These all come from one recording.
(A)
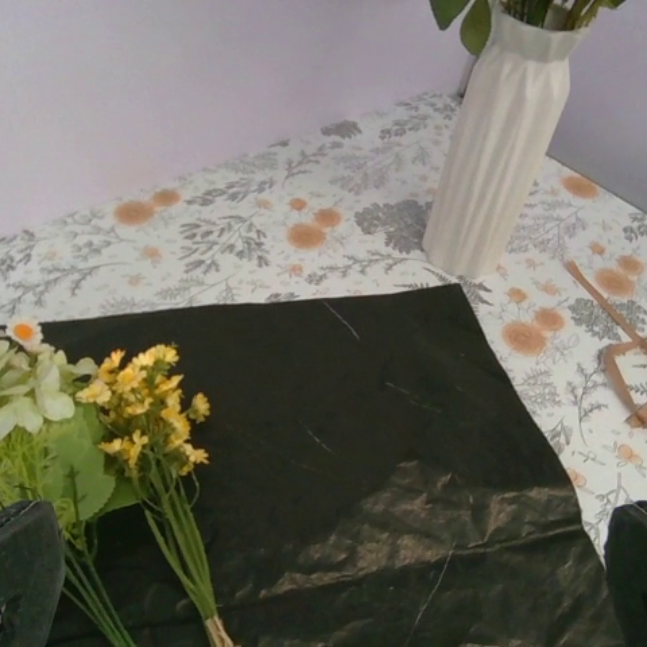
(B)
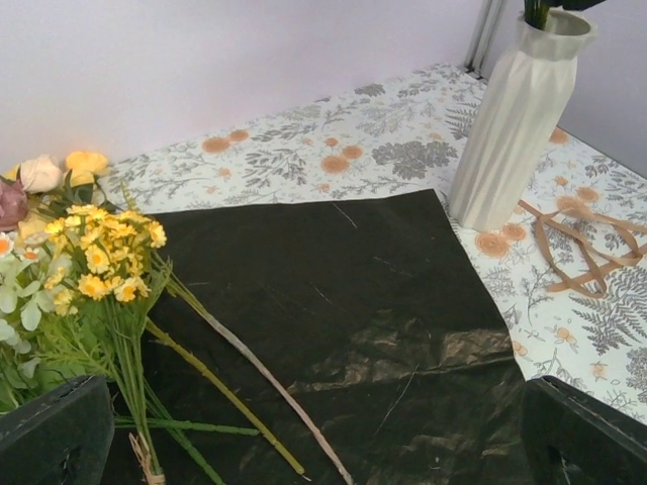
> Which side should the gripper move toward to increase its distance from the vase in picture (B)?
Left.
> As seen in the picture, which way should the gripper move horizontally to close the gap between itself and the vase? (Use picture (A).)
Right.
